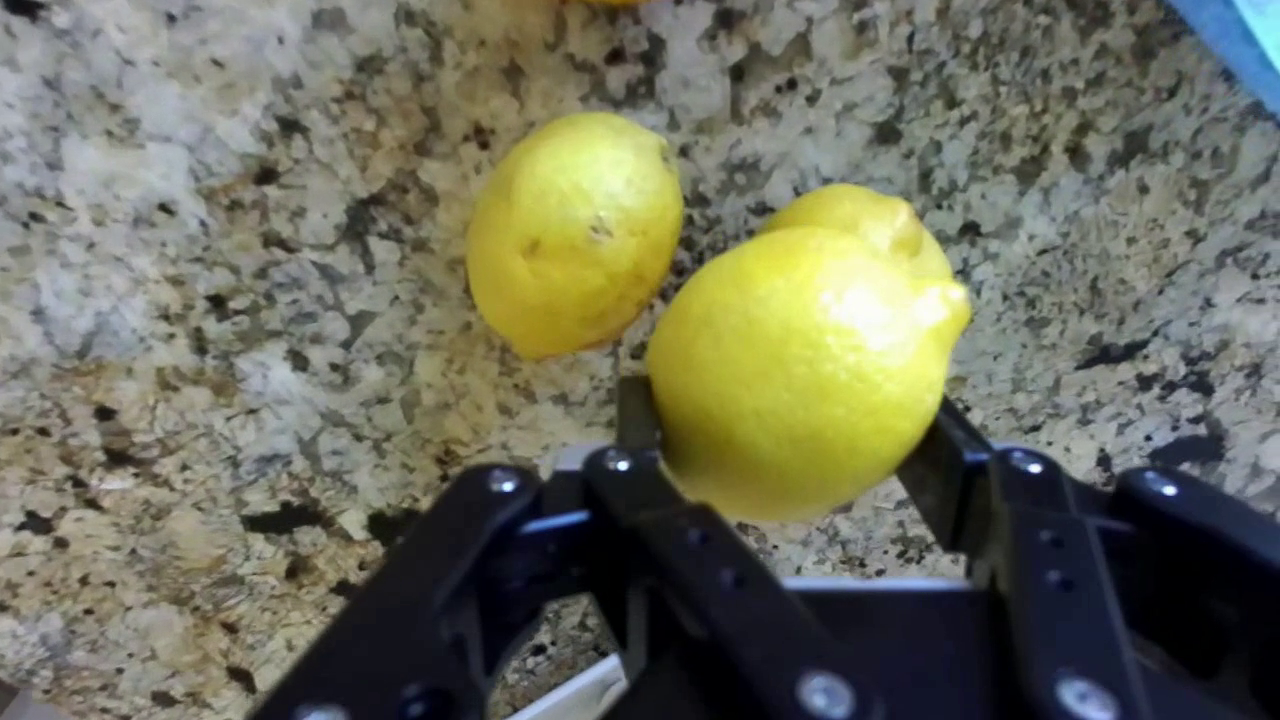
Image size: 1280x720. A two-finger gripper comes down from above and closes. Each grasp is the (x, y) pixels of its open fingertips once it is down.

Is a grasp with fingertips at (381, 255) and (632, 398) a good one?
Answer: No

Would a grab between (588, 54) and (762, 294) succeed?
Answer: No

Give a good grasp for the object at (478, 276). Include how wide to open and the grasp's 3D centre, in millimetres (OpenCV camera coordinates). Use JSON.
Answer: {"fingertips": [[429, 224], [714, 228]], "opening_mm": 80, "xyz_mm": [-20, -38, 206]}

